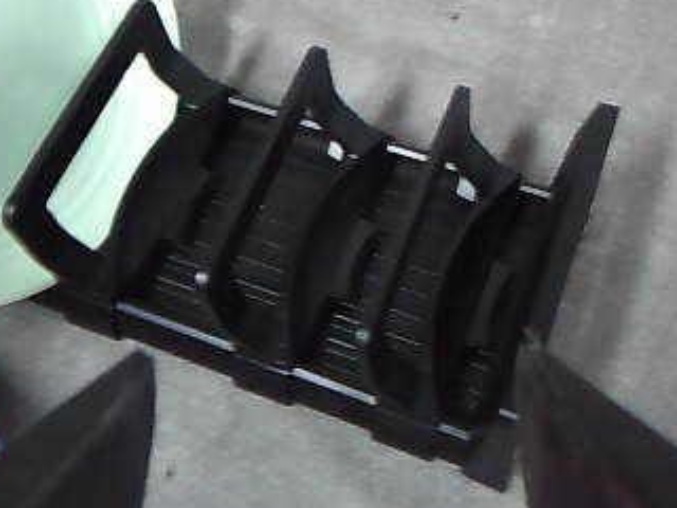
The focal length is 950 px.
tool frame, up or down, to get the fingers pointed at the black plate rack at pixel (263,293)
Move down.
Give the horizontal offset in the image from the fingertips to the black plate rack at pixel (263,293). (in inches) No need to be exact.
Left by 1 inch.
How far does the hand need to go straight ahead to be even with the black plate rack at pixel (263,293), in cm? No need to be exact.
~22 centimeters.
